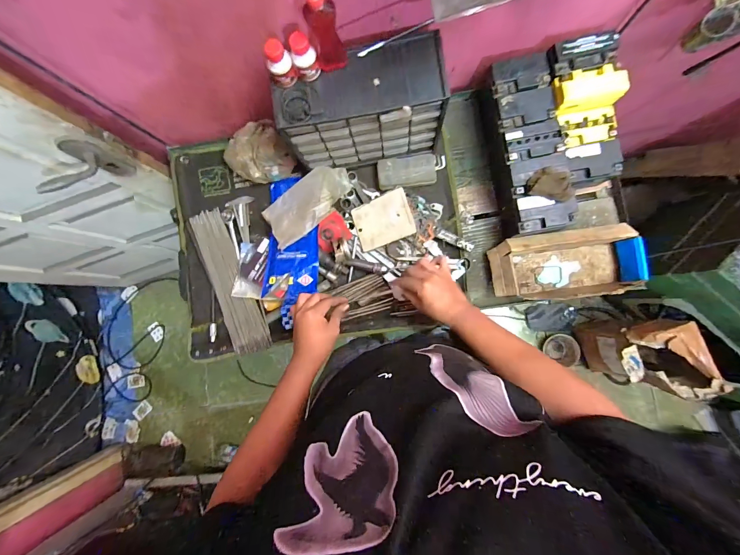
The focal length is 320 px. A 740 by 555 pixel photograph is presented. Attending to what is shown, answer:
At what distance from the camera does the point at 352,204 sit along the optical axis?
0.720 m

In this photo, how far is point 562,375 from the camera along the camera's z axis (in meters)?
0.429

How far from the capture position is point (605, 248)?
688mm

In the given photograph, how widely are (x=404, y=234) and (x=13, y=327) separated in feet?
5.242

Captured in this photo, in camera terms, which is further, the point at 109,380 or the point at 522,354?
the point at 109,380

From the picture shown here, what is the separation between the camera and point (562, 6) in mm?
581

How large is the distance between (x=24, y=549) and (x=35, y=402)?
50.3 cm

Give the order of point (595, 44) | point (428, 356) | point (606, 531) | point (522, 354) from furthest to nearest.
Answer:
point (595, 44) > point (522, 354) > point (428, 356) > point (606, 531)

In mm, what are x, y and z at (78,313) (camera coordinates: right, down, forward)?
(-1317, 164, 1429)

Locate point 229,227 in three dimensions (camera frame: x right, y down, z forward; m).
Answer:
(-0.330, -0.117, 0.741)

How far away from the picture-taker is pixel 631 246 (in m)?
0.636

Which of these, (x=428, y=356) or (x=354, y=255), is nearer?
(x=428, y=356)

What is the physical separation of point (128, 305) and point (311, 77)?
156.4 cm

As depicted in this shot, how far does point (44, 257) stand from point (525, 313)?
1.792 metres

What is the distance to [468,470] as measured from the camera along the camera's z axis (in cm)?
25.0

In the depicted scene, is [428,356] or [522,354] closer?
[428,356]

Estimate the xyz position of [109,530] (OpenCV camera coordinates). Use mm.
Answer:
(-886, 862, 1078)

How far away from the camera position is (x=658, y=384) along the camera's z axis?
0.968 m

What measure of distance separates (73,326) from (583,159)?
1.943m

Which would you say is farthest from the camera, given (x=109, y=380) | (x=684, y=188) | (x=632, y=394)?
(x=109, y=380)

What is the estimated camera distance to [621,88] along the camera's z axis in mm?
589

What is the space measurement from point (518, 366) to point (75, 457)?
72.36 inches

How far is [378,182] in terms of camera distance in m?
0.729
